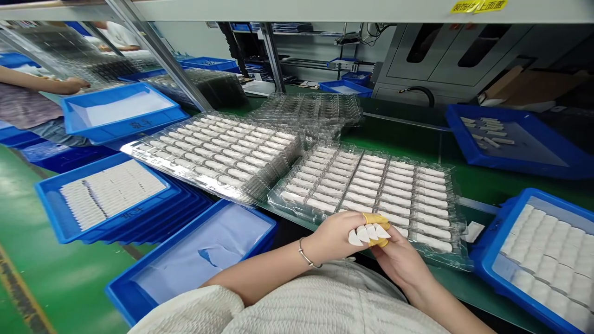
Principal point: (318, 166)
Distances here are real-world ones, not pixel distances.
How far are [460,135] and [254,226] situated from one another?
114.1cm

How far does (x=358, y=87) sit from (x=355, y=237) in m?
2.100

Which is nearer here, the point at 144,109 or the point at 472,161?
the point at 472,161

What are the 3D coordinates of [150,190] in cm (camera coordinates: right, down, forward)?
(-92.0, 17.2, 79.4)

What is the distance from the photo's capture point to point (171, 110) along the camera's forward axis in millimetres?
687

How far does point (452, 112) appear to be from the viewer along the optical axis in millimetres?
764

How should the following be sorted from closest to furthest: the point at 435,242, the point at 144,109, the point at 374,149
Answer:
the point at 435,242, the point at 374,149, the point at 144,109

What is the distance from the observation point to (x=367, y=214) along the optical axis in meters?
0.246

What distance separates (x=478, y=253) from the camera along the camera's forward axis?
1.070 feet

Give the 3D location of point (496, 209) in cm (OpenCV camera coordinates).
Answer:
(56.3, 17.9, 45.8)

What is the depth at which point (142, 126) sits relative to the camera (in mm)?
653

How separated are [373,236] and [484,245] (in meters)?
0.357

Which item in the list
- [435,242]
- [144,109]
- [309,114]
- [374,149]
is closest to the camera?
[435,242]

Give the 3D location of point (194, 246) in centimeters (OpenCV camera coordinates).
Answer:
(-61.2, 52.1, 71.2)

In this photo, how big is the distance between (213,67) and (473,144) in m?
2.253

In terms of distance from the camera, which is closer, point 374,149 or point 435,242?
point 435,242

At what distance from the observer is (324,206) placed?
38.7 cm

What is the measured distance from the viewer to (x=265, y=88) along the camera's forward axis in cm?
137.8

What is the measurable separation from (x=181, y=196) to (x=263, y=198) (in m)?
0.688

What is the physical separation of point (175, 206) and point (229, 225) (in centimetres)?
34.7

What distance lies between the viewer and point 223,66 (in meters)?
1.487

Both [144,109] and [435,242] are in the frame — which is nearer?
[435,242]

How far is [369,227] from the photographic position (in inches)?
8.57
